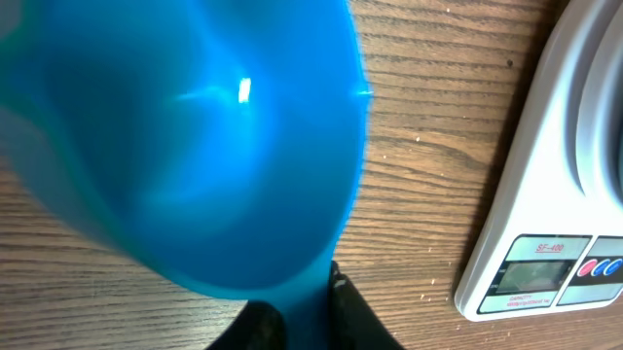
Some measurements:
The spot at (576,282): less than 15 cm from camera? no
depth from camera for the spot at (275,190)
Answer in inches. Its depth is about 5 in.
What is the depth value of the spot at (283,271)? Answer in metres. Close to 0.09 m.
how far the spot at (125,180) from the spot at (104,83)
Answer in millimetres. About 32 mm, straight-line.
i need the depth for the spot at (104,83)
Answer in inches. Roughly 4 in from the viewpoint.
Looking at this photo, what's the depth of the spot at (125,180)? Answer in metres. Its depth is about 0.11 m.
